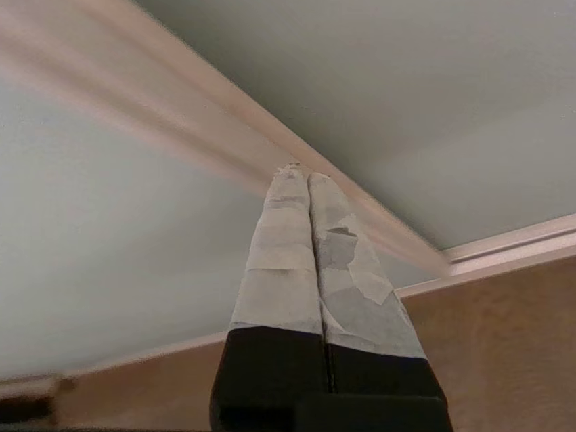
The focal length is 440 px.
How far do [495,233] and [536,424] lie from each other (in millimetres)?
296

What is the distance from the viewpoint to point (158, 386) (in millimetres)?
980

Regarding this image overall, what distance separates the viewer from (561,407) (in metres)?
0.67

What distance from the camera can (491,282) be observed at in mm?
734

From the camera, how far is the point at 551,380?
0.68 metres

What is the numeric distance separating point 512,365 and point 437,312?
0.434 feet

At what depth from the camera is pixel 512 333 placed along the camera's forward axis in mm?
712

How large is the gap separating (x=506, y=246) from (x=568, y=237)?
0.08 meters

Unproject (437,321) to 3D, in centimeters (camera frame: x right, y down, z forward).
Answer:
(25.2, 18.0, 75.9)

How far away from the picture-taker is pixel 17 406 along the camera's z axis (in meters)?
1.10

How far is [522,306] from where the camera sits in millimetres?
712

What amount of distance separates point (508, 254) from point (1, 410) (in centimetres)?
122.0

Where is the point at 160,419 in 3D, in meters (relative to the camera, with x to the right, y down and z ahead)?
(-0.286, 0.452, 0.957)

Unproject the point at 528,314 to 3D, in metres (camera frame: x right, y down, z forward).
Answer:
(0.378, 0.155, 0.707)

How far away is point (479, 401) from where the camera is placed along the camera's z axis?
0.71m

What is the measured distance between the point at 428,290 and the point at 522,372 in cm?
18.2

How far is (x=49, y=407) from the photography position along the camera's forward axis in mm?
1131
